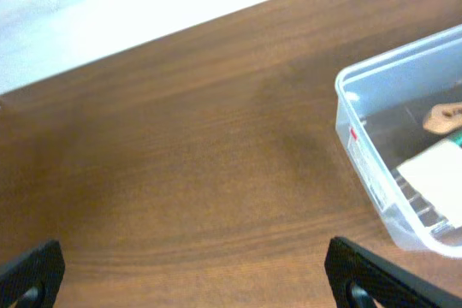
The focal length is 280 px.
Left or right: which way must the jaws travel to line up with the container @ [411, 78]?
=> For the container @ [411, 78], it's right.
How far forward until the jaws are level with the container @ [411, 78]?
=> 236 mm ahead.
